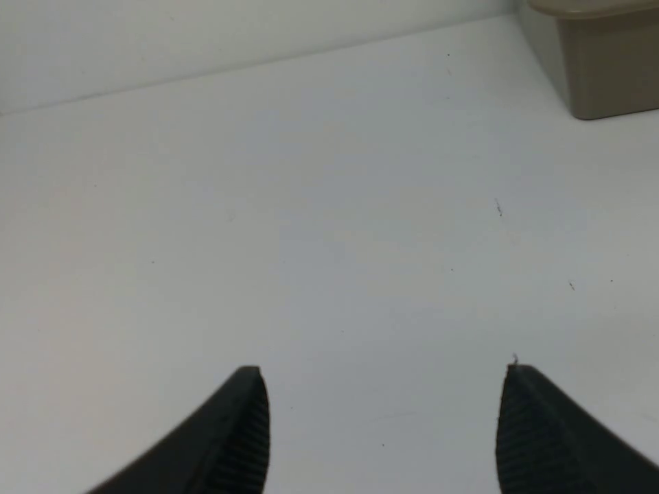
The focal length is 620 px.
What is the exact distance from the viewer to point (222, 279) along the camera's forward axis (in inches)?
13.87

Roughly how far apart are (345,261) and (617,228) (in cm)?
14.7

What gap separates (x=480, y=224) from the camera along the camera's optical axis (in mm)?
345

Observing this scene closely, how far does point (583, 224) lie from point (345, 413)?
16.7 cm

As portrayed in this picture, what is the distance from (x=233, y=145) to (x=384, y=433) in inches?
10.43

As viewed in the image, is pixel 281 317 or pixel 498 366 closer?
pixel 498 366

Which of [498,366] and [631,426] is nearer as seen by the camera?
[631,426]

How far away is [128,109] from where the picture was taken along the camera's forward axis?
53.0cm

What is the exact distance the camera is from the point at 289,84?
51.5cm

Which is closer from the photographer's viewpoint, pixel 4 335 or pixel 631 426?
pixel 631 426

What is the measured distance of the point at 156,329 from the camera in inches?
13.10

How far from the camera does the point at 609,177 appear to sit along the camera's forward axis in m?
0.355

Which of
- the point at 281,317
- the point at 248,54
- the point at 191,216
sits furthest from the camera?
the point at 248,54

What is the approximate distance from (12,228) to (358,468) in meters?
0.301

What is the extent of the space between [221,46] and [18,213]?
0.220 m

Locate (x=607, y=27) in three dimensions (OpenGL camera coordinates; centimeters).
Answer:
(15.2, 12.1, -33.4)

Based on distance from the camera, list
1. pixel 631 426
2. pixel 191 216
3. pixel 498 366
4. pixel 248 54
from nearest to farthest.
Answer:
1. pixel 631 426
2. pixel 498 366
3. pixel 191 216
4. pixel 248 54

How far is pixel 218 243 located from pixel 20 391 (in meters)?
0.128

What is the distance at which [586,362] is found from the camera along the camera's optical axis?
0.266m

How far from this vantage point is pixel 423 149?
41.0 cm

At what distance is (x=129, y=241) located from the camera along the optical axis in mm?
394

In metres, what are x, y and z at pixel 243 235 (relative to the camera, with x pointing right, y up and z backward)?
(-0.052, 0.007, -0.378)

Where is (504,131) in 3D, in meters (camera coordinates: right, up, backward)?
(0.116, 0.077, -0.408)
